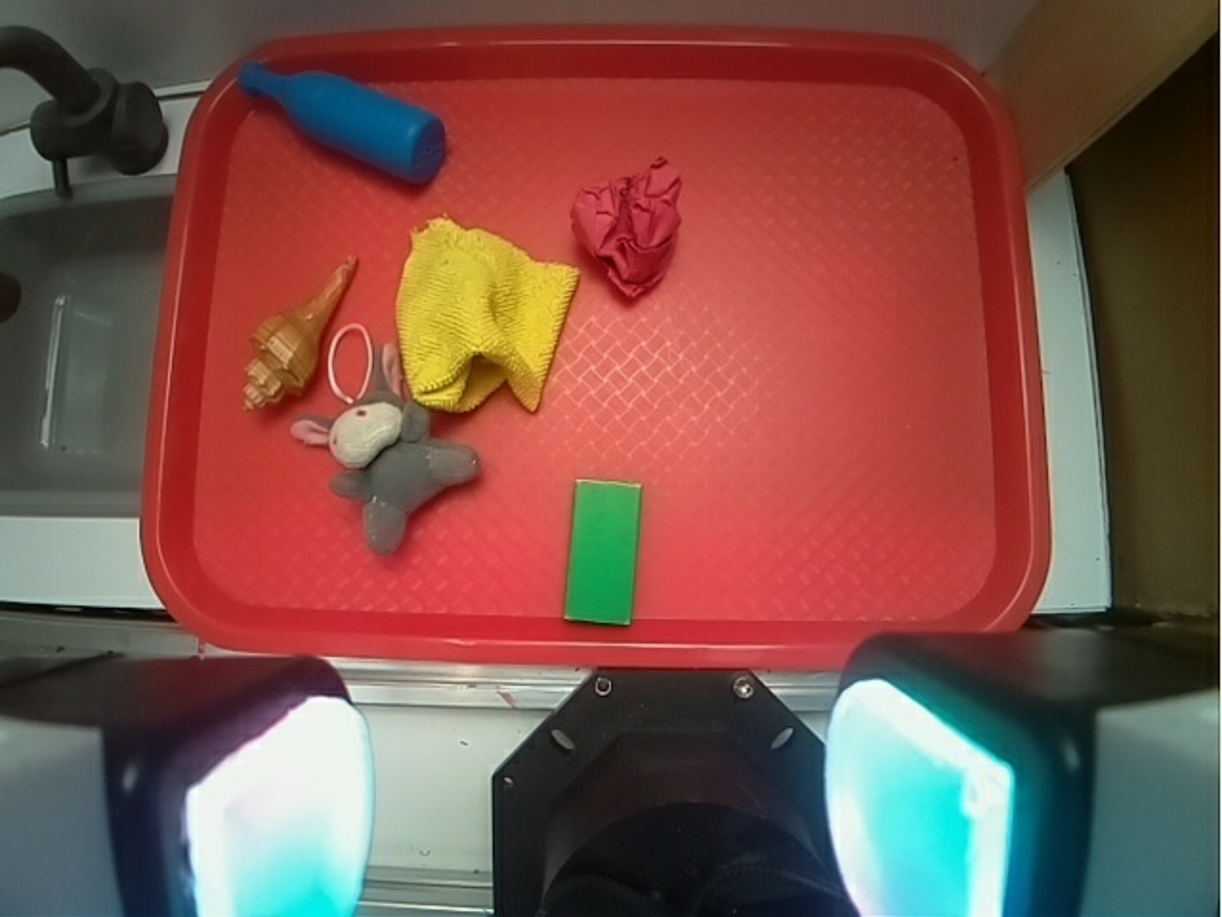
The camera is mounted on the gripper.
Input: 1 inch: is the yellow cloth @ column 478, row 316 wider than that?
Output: yes
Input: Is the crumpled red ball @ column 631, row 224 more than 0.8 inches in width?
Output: yes
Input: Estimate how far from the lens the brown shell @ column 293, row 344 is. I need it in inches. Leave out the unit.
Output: 11.0
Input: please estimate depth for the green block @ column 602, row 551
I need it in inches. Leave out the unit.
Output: 10.9
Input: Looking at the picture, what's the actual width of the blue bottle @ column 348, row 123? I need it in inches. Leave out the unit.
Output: 1.3
